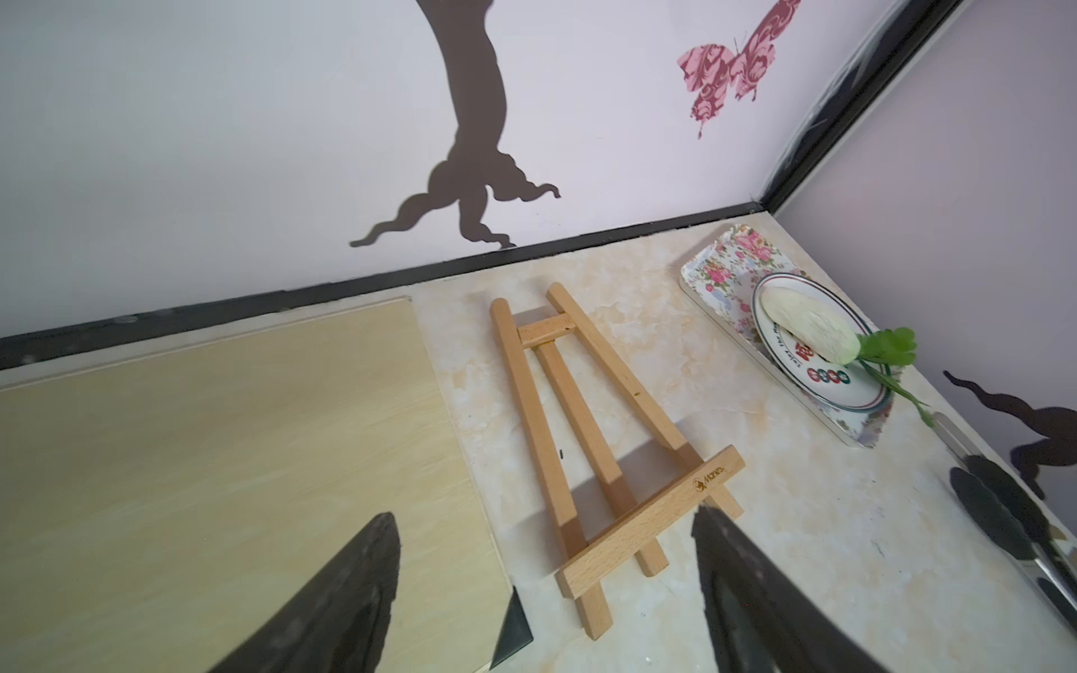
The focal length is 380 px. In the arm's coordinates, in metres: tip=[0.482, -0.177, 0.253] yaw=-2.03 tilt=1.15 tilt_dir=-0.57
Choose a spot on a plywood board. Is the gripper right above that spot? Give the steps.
Plywood board: pixel (196, 470)
Going straight down, the gripper lands at: (469, 602)
Error right in the picture ≈ -0.209 m
Error up in the picture ≈ 0.072 m
Picture right, in the arm's axes = (cos(yaw), sin(yaw)) = (cos(-2.03), sin(-2.03)) = (-0.443, -0.896)
Picture up, in the arm's axes = (-sin(yaw), cos(yaw)) = (0.896, -0.443)
Move = error right * picture right + error up * picture up = -0.209 * (-0.443, -0.896) + 0.072 * (0.896, -0.443) = (0.157, 0.155) m
Target = tip + move = (0.482, -0.177) + (0.157, 0.155) = (0.639, -0.022) m
Distance to move = sqrt(0.157^2 + 0.155^2) = 0.221 m
Lined up (within 0.02 m)? 0.221 >= 0.02, so no
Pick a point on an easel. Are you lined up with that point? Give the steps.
Easel: pixel (645, 520)
Going straight down, the gripper lands at: (469, 602)
Error right in the picture ≈ 0.129 m
Error up in the picture ≈ 0.049 m
Picture right, in the arm's axes = (cos(yaw), sin(yaw)) = (cos(-2.03), sin(-2.03)) = (-0.443, -0.896)
Picture up, in the arm's axes = (-sin(yaw), cos(yaw)) = (0.896, -0.443)
Move = error right * picture right + error up * picture up = 0.129 * (-0.443, -0.896) + 0.049 * (0.896, -0.443) = (-0.013, -0.137) m
Target = tip + move = (0.482, -0.177) + (-0.013, -0.137) = (0.469, -0.314) m
Distance to move = sqrt((-0.013)^2 + (-0.137)^2) = 0.138 m
Lined up (within 0.02 m)? 0.138 >= 0.02, so no
